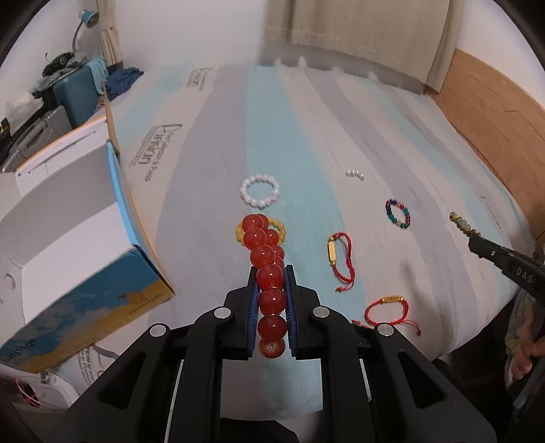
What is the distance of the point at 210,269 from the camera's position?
0.865 ft

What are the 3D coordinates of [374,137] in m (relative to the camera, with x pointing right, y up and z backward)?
(0.325, 0.272, -0.561)

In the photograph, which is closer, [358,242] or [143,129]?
[358,242]

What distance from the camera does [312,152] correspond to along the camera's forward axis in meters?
0.451

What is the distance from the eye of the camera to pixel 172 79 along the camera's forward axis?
747 mm

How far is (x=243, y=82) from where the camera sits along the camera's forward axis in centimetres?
74.7

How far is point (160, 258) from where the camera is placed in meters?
0.262

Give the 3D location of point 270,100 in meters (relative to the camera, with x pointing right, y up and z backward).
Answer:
(0.000, 0.431, -0.644)

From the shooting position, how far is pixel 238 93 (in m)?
0.675

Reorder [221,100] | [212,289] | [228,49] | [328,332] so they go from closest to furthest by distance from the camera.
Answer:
[328,332], [212,289], [221,100], [228,49]

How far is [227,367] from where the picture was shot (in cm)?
19.5

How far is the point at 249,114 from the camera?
0.561 metres

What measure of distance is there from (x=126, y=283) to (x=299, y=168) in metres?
0.359

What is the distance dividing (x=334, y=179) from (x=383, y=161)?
0.659ft

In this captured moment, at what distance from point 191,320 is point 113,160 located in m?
0.231

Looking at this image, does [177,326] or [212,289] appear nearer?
[177,326]

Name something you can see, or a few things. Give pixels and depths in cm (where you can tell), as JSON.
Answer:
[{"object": "box", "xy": [78, 239]}, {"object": "bed", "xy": [218, 143], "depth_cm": 44.5}]

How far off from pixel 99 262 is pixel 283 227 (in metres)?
0.295
